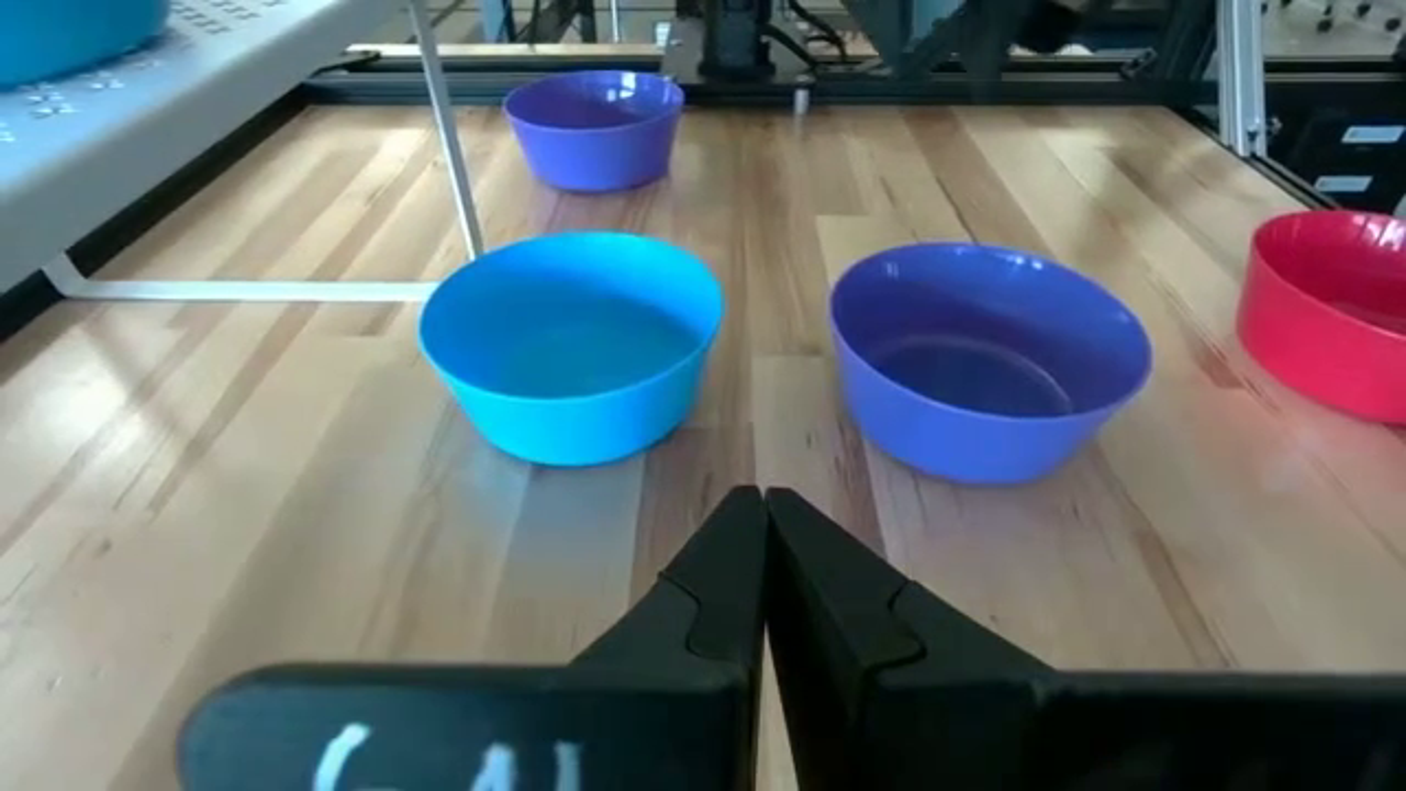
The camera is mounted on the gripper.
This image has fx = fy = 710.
Query: In a horizontally flipped, selfie-style version of this photo, is the red bowl at (1325,277) on the left or right?
Result: left
Query: To keep a napkin apart from the purple bowl at (994,350), which side of the photo, left or right, should it be placed on?
Result: left
